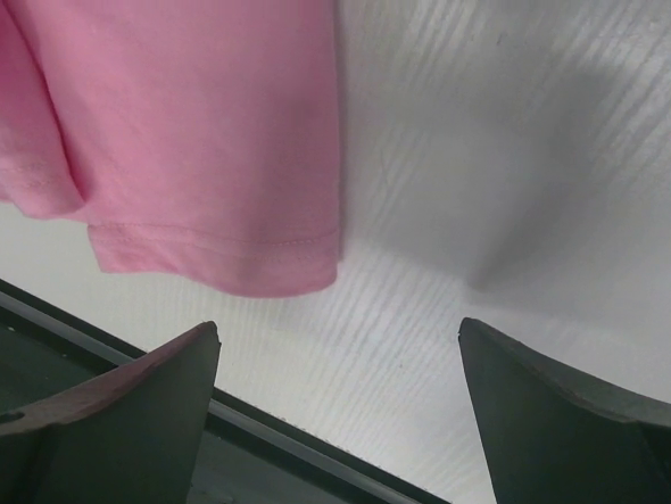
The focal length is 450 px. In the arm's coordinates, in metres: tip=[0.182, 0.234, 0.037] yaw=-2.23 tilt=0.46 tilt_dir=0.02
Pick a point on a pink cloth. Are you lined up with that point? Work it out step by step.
Pink cloth: pixel (167, 124)
Where the gripper would land: (360, 291)
Error right in the image ≈ -0.069 m
Error up in the image ≈ 0.060 m
Image right, in the arm's axes = (cos(yaw), sin(yaw)) = (cos(-2.23), sin(-2.23)) = (-0.612, -0.790)
Image up, in the arm's axes = (-sin(yaw), cos(yaw)) = (0.790, -0.612)
Move = error right × image right + error up × image up = -0.069 × (-0.612, -0.790) + 0.060 × (0.790, -0.612) = (0.090, 0.018) m
Goal = tip + move = (0.182, 0.234) + (0.090, 0.018) = (0.272, 0.252) m
Length of the move = √(0.090² + 0.018²) = 0.092 m
Lined up (within 0.02 m)? 0.092 ≥ 0.02, so no
